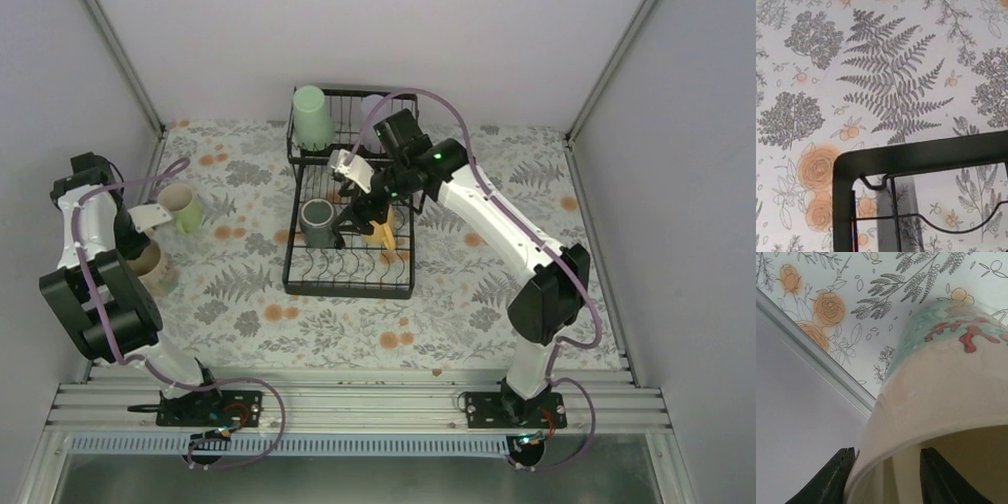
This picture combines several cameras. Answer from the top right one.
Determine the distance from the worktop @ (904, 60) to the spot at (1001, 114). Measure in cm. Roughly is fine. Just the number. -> 11
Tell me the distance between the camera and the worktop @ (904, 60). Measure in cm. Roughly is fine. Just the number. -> 42
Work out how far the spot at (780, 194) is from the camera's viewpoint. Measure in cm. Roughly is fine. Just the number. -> 39
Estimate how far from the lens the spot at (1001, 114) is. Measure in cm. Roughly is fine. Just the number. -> 38
